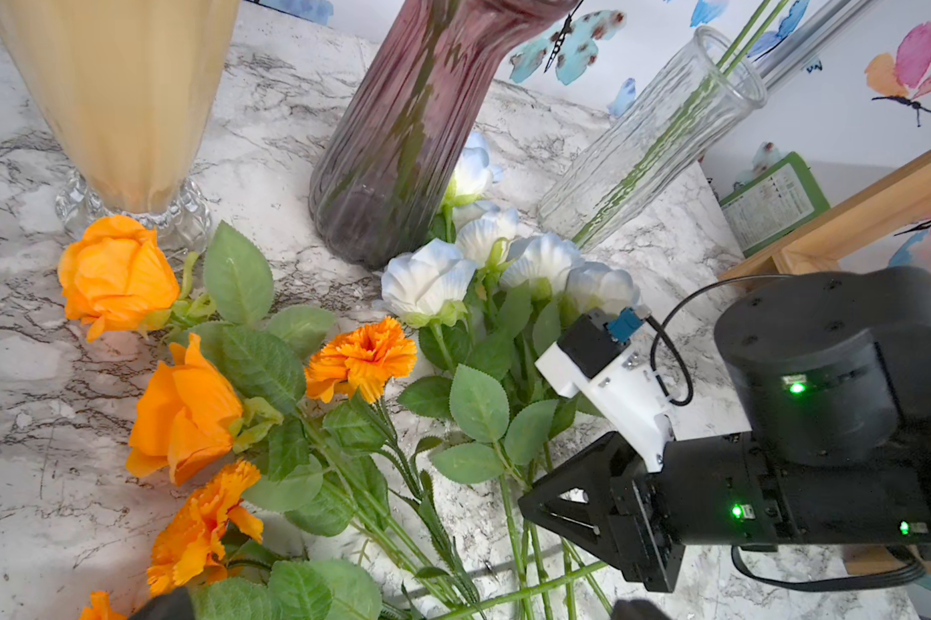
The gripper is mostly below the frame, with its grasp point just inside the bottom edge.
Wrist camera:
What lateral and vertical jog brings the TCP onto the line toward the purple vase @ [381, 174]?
0.5 inches to the left, then 2.3 inches up

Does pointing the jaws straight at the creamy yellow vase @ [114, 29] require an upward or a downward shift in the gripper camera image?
up

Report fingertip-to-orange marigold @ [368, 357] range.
6.4 inches

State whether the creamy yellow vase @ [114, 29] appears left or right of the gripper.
left

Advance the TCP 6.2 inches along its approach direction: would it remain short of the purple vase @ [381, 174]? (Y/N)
Y

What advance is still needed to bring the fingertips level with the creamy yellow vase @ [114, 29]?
5.5 inches

